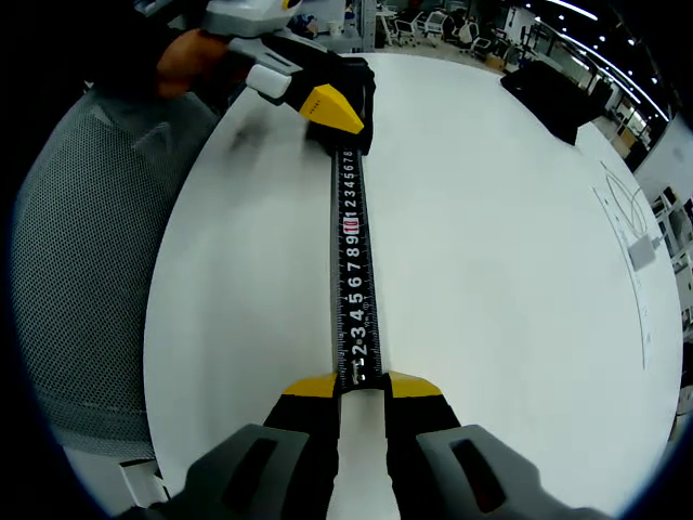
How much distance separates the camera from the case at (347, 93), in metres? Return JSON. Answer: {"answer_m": 0.144}
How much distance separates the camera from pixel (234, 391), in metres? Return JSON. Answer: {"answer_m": 0.119}
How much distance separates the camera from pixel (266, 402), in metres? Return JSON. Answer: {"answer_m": 0.117}
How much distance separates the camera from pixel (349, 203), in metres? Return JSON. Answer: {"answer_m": 0.161}
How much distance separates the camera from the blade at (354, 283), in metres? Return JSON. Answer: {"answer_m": 0.137}
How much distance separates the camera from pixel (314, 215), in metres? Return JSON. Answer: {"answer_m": 0.170}
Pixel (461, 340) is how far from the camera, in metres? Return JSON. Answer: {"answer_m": 0.130}
